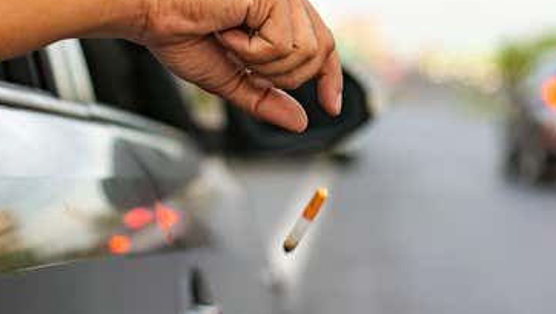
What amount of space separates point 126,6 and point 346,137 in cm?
118

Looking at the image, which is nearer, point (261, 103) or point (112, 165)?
point (261, 103)

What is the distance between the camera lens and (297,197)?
595 inches

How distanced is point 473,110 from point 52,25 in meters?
63.5

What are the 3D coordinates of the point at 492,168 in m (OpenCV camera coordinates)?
(3.39, 0.18, 20.26)

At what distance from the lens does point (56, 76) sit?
2063mm

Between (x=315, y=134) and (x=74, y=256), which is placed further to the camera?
(x=315, y=134)

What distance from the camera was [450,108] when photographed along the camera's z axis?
6942 cm

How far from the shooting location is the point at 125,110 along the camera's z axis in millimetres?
2784

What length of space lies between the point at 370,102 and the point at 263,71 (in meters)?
0.97

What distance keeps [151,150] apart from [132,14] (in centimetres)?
120

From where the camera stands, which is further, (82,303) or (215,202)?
(215,202)

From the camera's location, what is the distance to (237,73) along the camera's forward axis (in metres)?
1.49

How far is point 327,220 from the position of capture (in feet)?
42.0

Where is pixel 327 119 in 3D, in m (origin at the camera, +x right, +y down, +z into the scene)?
(0.09, -0.07, 2.35)

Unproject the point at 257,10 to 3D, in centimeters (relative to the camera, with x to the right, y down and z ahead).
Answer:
(-2, -15, 132)

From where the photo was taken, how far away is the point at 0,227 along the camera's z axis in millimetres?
1370

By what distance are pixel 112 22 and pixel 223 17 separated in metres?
0.12

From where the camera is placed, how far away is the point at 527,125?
1650 cm

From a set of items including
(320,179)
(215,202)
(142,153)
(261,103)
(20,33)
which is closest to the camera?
(20,33)

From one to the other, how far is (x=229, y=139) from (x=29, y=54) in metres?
0.87

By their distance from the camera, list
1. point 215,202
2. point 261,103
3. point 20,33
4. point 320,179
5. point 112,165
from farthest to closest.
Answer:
1. point 320,179
2. point 215,202
3. point 112,165
4. point 261,103
5. point 20,33

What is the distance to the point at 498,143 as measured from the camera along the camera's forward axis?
28.7 metres
